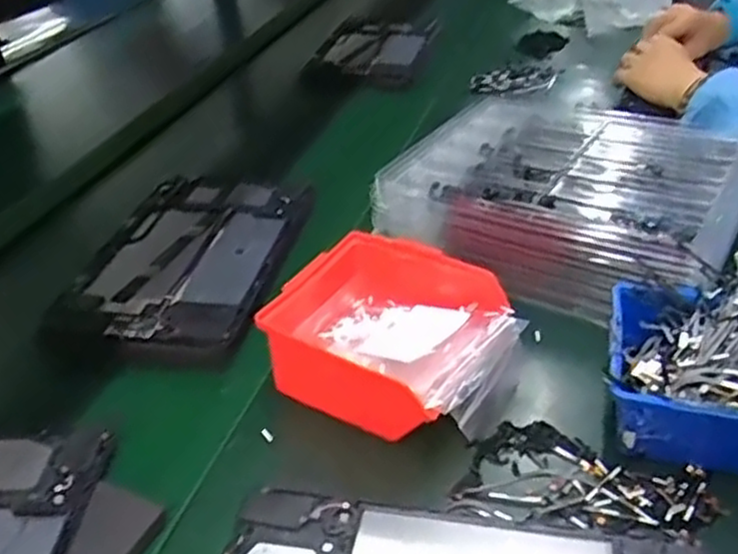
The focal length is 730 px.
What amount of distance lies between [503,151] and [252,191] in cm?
23.7

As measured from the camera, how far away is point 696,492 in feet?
1.401

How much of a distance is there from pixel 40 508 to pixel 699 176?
52.3 cm

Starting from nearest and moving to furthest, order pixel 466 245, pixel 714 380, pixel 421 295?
pixel 714 380
pixel 421 295
pixel 466 245

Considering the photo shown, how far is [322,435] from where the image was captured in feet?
1.579

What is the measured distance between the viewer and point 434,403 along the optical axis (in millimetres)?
434

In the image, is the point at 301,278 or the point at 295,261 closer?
the point at 301,278

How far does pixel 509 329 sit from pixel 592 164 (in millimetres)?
201

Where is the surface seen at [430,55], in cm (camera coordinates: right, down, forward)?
(8.3, -29.8, 97.5)

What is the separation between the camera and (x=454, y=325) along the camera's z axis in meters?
0.496

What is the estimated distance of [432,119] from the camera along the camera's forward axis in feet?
3.140

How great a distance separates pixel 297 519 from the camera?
0.400 m

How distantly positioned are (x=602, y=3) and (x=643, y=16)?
0.058 meters

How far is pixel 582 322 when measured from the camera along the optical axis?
0.553 m

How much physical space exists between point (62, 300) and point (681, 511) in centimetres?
46.2

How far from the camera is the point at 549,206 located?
55.7 centimetres

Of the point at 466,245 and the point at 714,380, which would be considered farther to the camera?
the point at 466,245

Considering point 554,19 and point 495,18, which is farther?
point 495,18

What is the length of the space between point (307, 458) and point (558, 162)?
326mm

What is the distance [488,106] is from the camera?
715mm

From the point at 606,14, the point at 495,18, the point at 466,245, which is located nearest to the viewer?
the point at 466,245

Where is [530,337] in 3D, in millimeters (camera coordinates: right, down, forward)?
(121, 45, 543)

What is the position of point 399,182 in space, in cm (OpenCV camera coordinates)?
(2.6, -8.0, 61.5)
